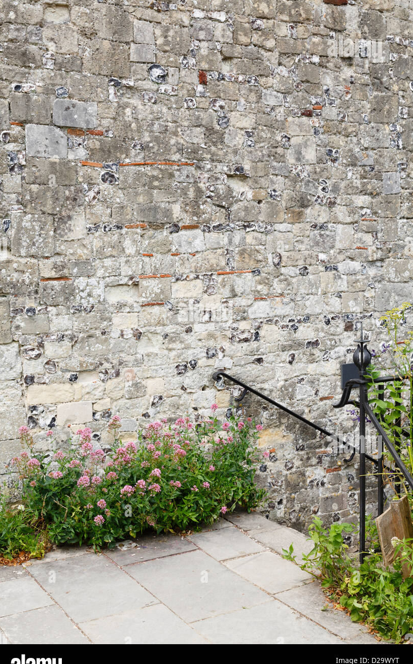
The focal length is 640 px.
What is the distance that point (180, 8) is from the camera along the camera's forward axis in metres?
4.33

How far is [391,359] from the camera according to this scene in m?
5.55

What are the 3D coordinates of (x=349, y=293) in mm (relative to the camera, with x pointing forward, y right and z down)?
(5247, 1172, -311)

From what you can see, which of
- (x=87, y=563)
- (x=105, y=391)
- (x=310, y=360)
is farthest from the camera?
(x=310, y=360)

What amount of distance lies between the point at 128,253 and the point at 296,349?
157 centimetres

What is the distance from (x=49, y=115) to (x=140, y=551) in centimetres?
265

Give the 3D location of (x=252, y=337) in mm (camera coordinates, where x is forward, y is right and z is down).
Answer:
(4751, 340, 38)

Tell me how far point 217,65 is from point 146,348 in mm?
2028

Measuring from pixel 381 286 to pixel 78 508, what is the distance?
10.4ft

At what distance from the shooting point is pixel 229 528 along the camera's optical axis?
405 cm

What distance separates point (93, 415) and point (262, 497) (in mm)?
1326

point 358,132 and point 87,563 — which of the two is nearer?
point 87,563

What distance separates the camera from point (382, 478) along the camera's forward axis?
3414 mm

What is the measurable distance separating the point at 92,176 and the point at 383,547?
108 inches

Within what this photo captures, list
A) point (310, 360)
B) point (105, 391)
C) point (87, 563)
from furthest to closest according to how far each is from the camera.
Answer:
point (310, 360), point (105, 391), point (87, 563)

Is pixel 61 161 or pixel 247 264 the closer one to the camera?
pixel 61 161

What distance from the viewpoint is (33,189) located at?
3.90m

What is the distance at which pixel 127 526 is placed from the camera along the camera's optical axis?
3737 mm

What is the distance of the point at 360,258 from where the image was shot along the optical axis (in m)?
5.29

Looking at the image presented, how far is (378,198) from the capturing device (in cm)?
535

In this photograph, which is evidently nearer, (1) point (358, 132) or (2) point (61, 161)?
(2) point (61, 161)

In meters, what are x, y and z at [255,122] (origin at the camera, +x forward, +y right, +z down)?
(4.67, 0.36, -1.52)

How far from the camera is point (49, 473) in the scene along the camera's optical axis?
381 cm
